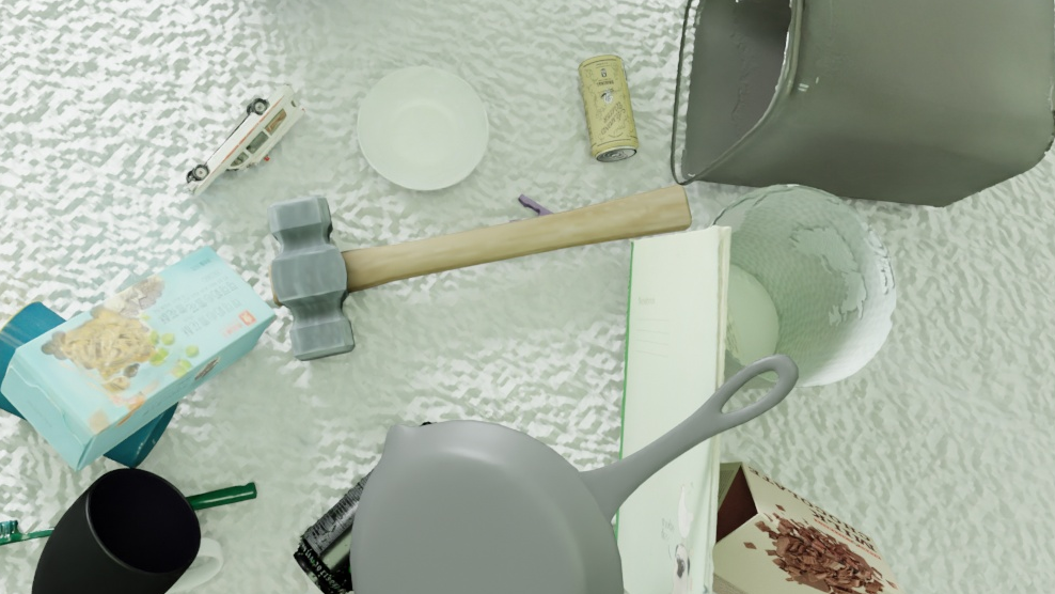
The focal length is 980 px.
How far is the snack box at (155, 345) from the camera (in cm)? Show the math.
Opposite edges: (30, 424), (240, 275)
Real span ≈ 17.5 cm
Apparent span = sqrt((240 - 30)^2 + (424 - 275)^2) = 257 px
Distance = focal length * real span / apparent span = 980 * 17.5 / 257 = 66.7 cm
